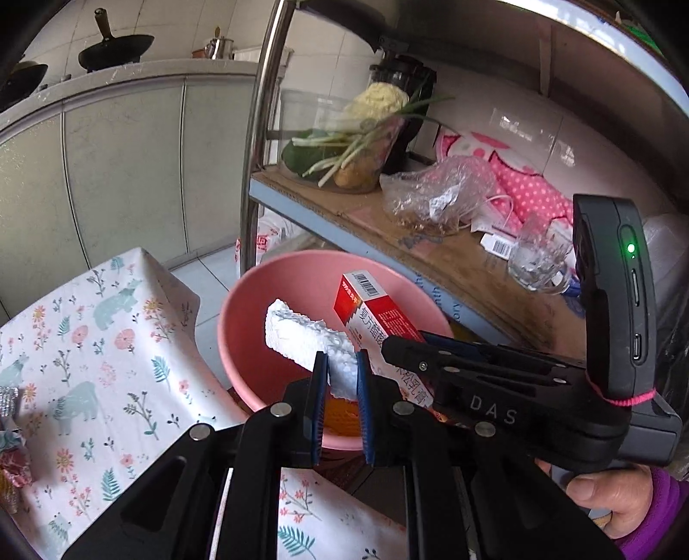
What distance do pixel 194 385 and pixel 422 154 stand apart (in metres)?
0.658

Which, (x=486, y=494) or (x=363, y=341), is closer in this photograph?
(x=486, y=494)

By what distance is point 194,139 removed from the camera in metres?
0.661

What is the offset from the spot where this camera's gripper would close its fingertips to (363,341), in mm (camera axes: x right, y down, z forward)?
(15, 1, 65)

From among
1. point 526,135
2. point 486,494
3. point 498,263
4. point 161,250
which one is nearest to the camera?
point 486,494

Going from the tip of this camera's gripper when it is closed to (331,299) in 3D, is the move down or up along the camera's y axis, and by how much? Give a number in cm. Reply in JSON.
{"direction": "up", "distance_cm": 2.6}

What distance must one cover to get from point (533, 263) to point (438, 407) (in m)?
0.297

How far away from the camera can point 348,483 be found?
32.2 centimetres

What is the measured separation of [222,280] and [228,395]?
870 millimetres

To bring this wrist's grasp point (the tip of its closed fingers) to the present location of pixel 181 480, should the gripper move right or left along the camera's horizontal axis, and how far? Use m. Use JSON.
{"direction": "left", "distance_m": 0.039}

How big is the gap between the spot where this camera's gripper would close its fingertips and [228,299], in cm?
13.9

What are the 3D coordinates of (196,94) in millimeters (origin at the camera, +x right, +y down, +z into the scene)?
(-457, -615, 554)

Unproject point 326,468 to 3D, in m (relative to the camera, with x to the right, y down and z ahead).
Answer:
(-0.024, 0.255, 0.325)

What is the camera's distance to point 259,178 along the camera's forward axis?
0.413 metres

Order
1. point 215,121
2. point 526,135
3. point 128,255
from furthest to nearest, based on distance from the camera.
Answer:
point 215,121, point 526,135, point 128,255

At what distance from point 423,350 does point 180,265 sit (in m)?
1.050

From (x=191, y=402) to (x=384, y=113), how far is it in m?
0.422

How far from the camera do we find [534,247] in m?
0.276

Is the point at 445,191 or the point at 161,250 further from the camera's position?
the point at 161,250

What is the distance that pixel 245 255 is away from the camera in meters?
0.549

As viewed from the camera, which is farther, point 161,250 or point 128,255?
point 161,250

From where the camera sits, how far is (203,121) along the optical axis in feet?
2.096

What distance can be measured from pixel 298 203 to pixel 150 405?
0.333 meters

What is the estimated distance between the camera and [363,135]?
0.344 metres

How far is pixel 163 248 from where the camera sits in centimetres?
80.6

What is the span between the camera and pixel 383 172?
46.0 centimetres

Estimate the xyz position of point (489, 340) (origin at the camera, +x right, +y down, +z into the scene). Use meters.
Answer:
(0.176, 0.058, 0.283)
